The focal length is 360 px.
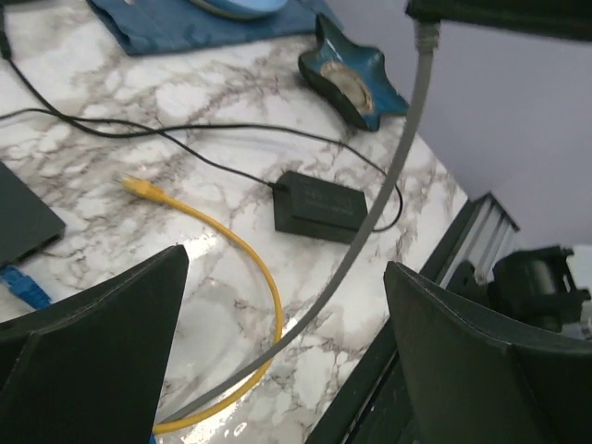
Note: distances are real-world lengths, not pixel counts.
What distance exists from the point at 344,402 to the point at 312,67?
429mm

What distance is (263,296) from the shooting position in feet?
1.114

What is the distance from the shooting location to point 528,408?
0.059m

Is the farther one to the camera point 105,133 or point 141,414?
point 105,133

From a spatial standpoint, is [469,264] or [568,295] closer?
[568,295]

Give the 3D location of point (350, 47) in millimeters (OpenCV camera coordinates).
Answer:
(82, -285, 574)

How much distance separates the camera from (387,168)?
54.3 centimetres

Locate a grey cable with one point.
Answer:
(388,186)

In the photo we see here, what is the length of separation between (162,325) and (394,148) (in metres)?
0.526

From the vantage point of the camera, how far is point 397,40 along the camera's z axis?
0.631m

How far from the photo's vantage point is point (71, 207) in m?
0.281

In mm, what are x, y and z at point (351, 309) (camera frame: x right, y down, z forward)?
(57, 89, 390)

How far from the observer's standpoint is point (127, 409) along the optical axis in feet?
0.308

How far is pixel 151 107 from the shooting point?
362mm

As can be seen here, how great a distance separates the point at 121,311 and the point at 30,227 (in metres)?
0.198

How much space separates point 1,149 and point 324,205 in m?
0.278

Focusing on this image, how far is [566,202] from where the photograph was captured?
61.3 centimetres

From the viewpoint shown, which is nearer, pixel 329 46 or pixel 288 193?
pixel 288 193
